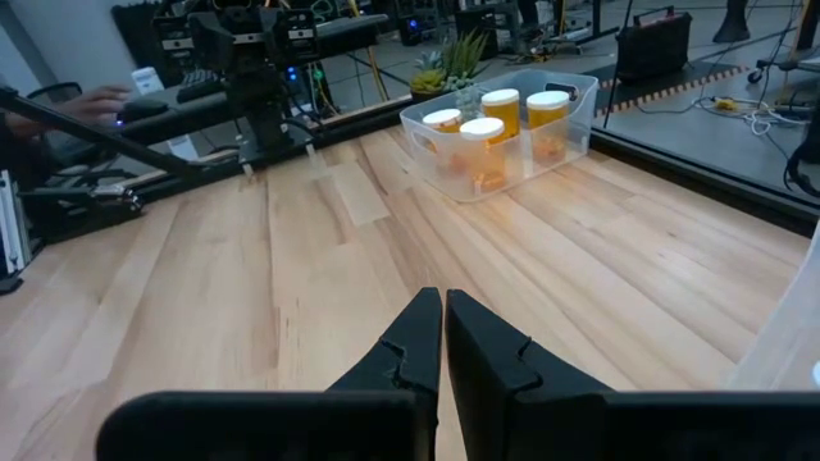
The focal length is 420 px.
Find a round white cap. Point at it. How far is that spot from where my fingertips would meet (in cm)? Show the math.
Where the fingertips would meet: at (446, 304), depth ≈ 10.9 cm
Round white cap: at (547, 100), depth ≈ 45.8 cm
Ahead = object depth - fingertip depth = 45.8 - 10.9 = 34.9 cm
Right of the fingertips ≈ 14.6 cm
Down from the fingertips ≈ -16.6 cm
Straight-line distance = √(ahead² + right² + down²) = √(34.9² + 14.6² + (-16.6)²) = 41.3 cm
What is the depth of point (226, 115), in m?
1.031
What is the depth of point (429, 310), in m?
0.089
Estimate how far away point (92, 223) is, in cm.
60.1
